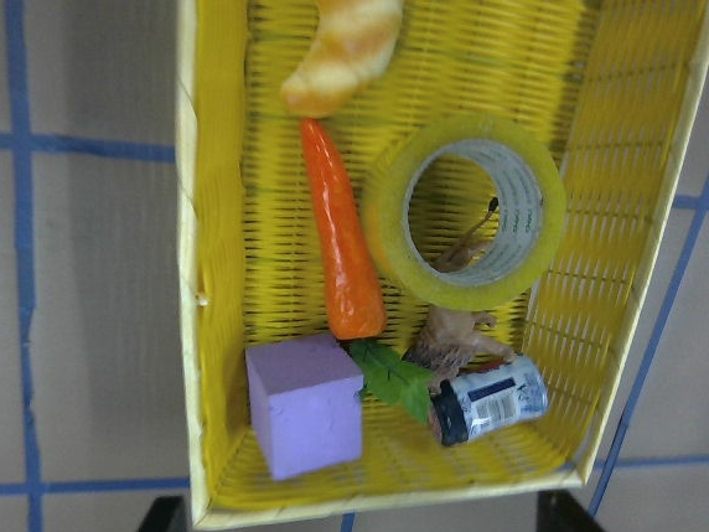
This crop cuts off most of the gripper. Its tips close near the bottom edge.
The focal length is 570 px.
Operator: tool tip to the basket @ (x=600, y=77), in tool frame
A: 0.168 meters right, 0.179 meters down, 0.218 meters forward
B: 0.168 meters right, 0.179 meters up, 0.218 meters forward
C: 0.168 meters left, 0.179 meters down, 0.218 meters forward
D: 0.168 meters left, 0.179 meters up, 0.218 meters forward
Robot: B
